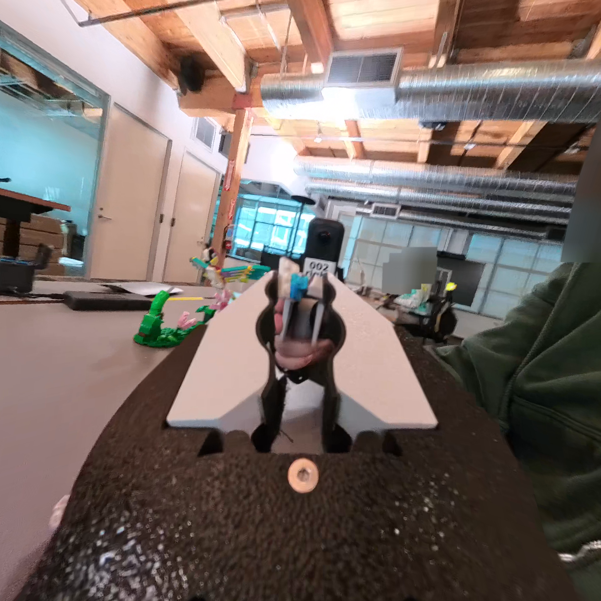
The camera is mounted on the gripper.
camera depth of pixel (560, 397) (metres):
0.23
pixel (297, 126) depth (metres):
4.68
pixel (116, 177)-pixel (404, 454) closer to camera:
pixel (404, 454)
